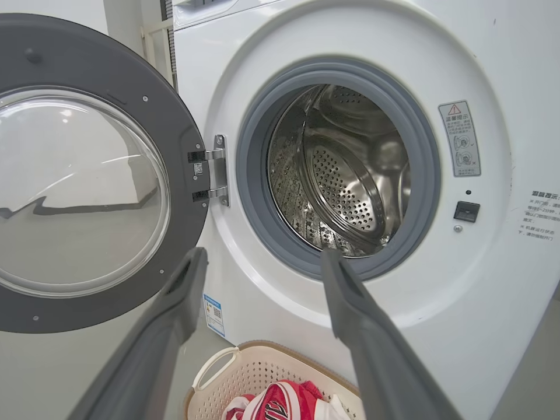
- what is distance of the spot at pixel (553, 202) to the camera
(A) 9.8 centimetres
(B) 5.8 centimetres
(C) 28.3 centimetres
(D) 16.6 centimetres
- C
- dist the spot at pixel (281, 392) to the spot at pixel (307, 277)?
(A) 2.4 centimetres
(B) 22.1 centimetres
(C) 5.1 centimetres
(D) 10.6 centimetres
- B
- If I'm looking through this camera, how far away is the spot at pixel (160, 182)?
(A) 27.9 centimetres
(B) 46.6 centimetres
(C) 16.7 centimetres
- B
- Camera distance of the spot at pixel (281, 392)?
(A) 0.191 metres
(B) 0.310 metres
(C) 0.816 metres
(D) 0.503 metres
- D
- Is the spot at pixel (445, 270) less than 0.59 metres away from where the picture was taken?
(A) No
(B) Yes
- B
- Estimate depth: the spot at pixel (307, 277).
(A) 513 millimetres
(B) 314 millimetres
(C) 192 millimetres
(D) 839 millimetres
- A
